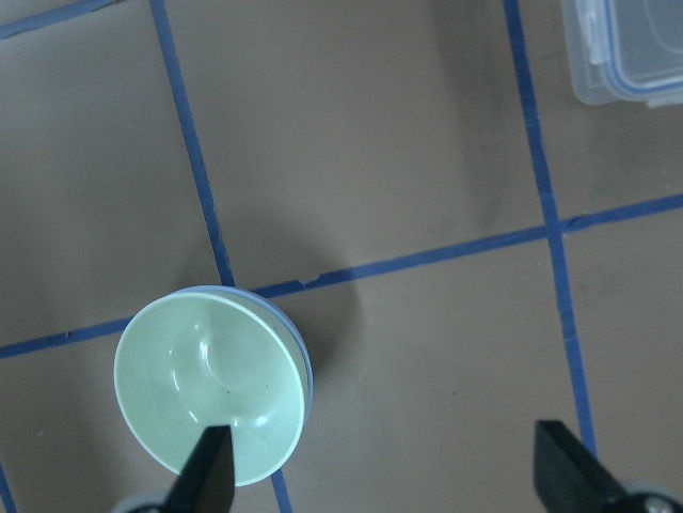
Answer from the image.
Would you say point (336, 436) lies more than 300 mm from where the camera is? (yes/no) Yes.
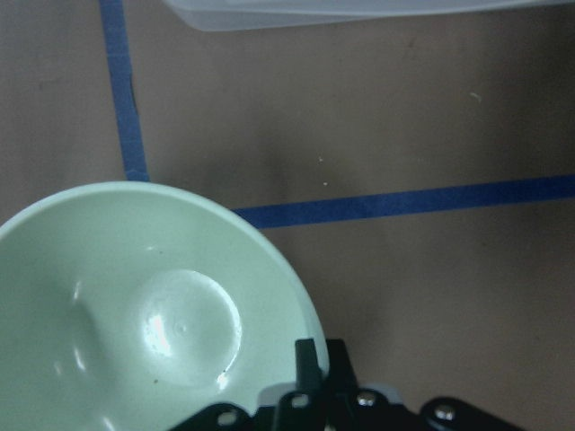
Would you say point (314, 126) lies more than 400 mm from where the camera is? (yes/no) No.
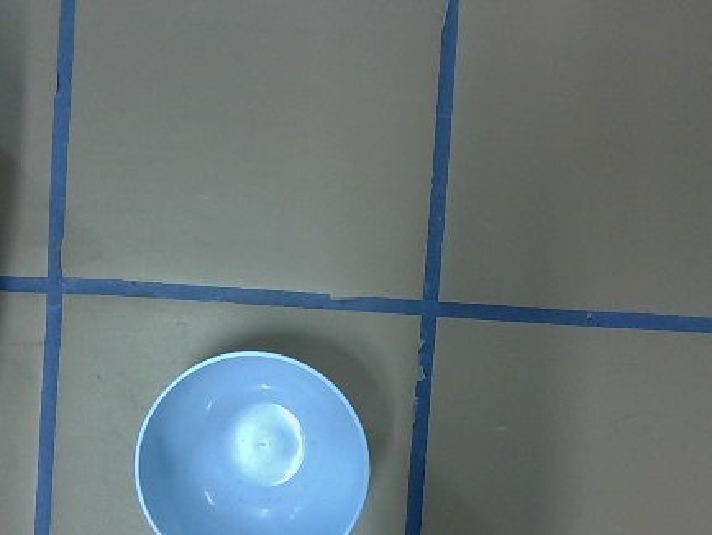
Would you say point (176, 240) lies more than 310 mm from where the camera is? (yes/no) Yes.
